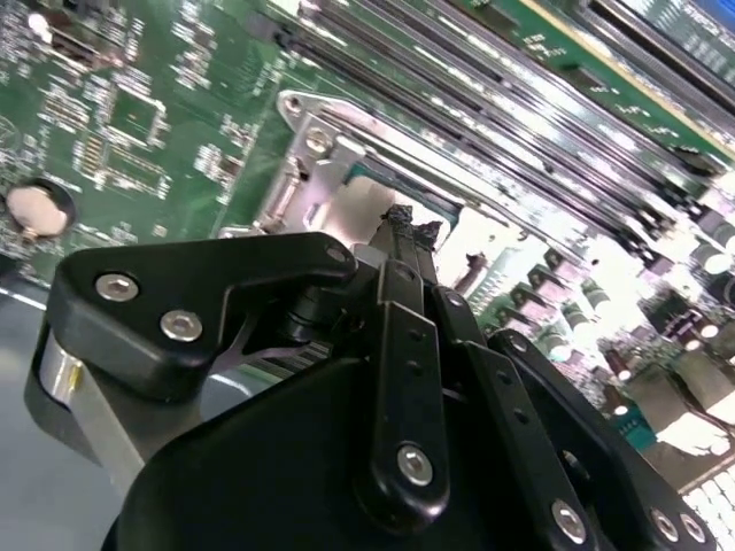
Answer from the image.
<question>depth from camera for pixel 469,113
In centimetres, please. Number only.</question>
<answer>14.5</answer>
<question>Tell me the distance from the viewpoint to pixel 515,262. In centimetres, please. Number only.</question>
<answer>17.5</answer>
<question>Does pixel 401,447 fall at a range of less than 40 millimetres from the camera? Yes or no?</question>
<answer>No</answer>
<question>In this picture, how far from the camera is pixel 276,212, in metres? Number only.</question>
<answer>0.162</answer>
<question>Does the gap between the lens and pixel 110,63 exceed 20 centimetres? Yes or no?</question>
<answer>No</answer>
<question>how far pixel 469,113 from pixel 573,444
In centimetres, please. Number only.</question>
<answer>10.1</answer>
